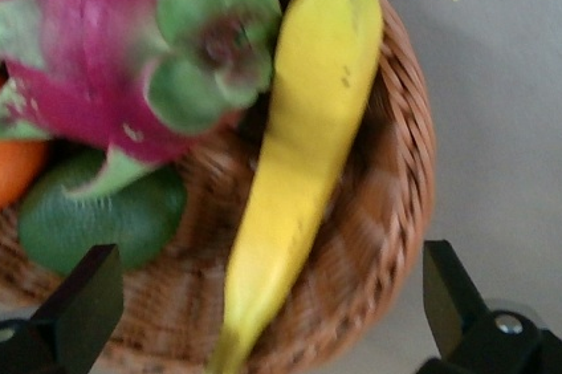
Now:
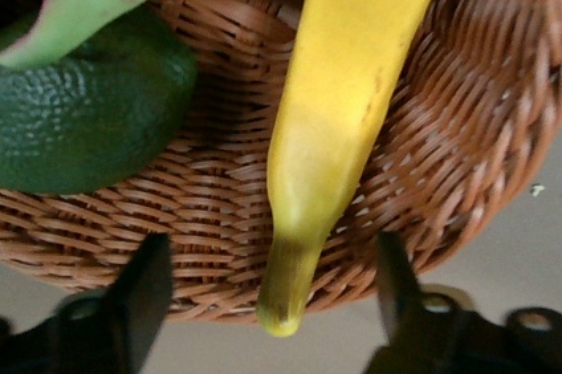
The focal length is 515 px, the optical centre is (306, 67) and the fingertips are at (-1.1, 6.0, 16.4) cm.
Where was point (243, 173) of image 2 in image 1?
[213, 276]
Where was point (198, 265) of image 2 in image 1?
[169, 342]
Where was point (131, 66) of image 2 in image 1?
[143, 197]
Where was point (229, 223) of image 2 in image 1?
[197, 313]
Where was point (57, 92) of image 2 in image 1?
[94, 211]
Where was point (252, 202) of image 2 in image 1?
[216, 298]
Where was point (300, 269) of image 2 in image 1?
[237, 350]
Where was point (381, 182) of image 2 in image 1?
[304, 291]
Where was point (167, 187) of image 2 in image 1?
[157, 281]
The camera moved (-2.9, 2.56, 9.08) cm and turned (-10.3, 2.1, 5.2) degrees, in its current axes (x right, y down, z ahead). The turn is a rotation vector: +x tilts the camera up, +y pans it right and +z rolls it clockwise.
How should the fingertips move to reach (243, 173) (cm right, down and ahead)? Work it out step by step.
Same point in image 1: (213, 276)
Lens distortion: small
With the camera's turn undone = (213, 276) rotated by (10.3, -2.1, -5.2) degrees = (213, 183)
Parallax in x = 213 - 243 = -30 px
Pixels from centre = 213 - 306 = -93 px
Depth = (focal length * move right - pixels from centre * move ahead) / parallax = (515 * (-2.9) - (-93) * 9.08) / (-30) = (-1493.5 - (-844.44)) / (-30) = -649.06 / (-30) = 21.6 cm
Right of the camera = (x - centre x) * depth / focal length = (243 - 306) * 21.6 / 515 = -2.6 cm
Down from the camera = (y - centre y) * depth / focal length = (173 - 67) * 21.6 / 515 = 4.4 cm
From the fingertips = (right, down, depth) - fingertips = (-2.6, 4.4, 21.6) - (-1.1, 6.0, 16.4) = (-1.5, -1.6, 5.2) cm
If I closed now, would that point be between the fingertips? no
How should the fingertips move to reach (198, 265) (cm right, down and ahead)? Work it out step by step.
Same point in image 1: (169, 342)
Lens distortion: small, but there's too little parallax to triangulate reliably
Depth by eye ~ 19.1 cm
Right of the camera = (x - centre x) * depth / focal length = (198 - 306) * 19.1 / 515 = -4.0 cm
Down from the camera = (y - centre y) * depth / focal length = (265 - 67) * 19.1 / 515 = 7.3 cm
From the fingertips = (right, down, depth) - fingertips = (-4.0, 7.3, 19.1) - (-1.1, 6.0, 16.4) = (-2.9, 1.3, 2.7) cm
If I closed now, would that point be between the fingertips? no
